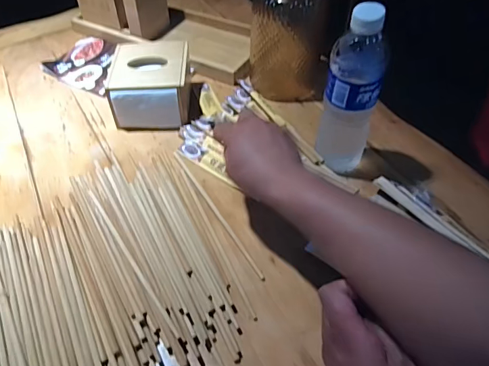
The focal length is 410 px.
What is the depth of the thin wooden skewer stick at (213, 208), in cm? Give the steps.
Edges: (174, 153), (263, 281)
Real span ≈ 20.6 cm
Span in pixels = √((263 - 174)² + (281 - 153)²) = 156 px
Distance from the camera = focal length · real span / span in pixels = 410 · 20.6 / 156 = 54.1 cm
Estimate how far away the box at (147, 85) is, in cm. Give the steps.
Edges: (147, 41), (147, 130)
Real span ≈ 14.6 cm
Span in pixels = 130 - 41 = 89 px
Distance from the camera = focal length · real span / span in pixels = 410 · 14.6 / 89 = 67.3 cm
